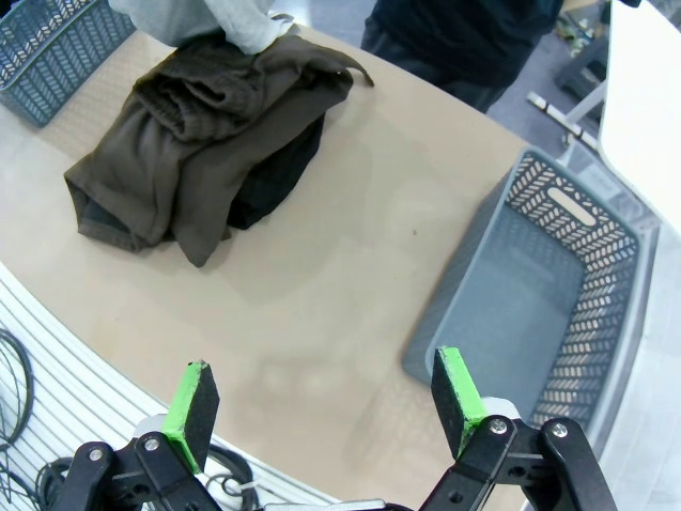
- point (x=664, y=382) depth value: 25.1in
- farther from camera (point (x=263, y=158) vs point (x=650, y=428)): point (x=650, y=428)
- point (x=566, y=229) distance from lens: 19.4in
- point (x=365, y=117) vs point (x=103, y=309) nearer camera: point (x=103, y=309)
